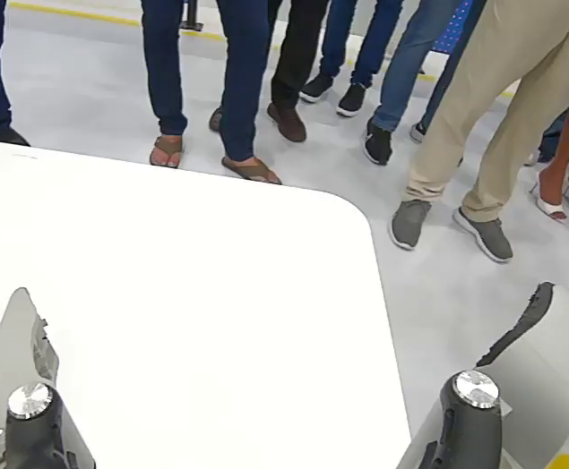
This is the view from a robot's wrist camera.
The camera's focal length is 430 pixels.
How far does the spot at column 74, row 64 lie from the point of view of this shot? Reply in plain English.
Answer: The camera is 2.05m from the spot at column 74, row 64.
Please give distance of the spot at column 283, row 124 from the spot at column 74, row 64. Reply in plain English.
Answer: Approximately 1.07m.
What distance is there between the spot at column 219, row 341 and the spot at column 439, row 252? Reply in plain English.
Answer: Around 1.37m.
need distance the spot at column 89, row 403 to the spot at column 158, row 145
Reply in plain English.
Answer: Around 1.45m.
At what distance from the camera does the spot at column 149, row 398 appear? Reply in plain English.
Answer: The camera is 0.27m from the spot at column 149, row 398.
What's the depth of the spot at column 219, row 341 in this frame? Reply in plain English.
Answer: Roughly 0.31m from the viewpoint.
